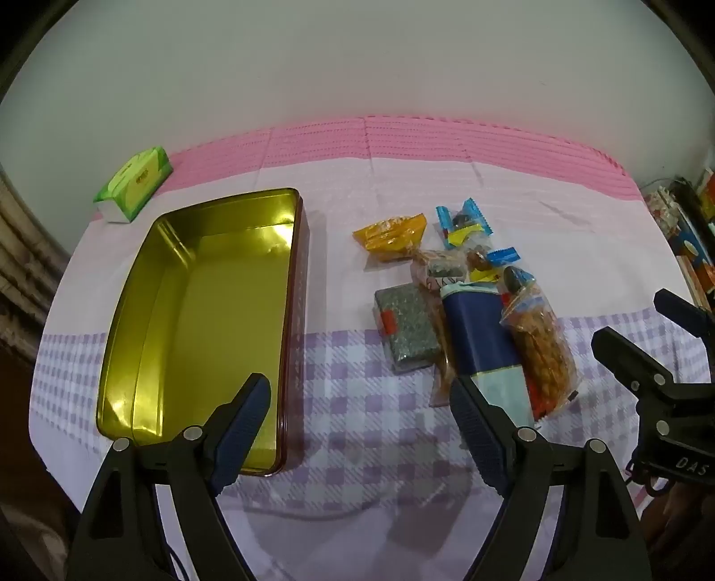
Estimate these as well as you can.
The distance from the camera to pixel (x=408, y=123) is 386 mm.
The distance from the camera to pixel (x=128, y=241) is 296 mm.
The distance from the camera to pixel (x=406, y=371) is 201 mm.
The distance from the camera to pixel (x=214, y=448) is 63 mm.
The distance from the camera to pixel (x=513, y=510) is 43 mm.
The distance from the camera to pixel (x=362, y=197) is 296 mm.
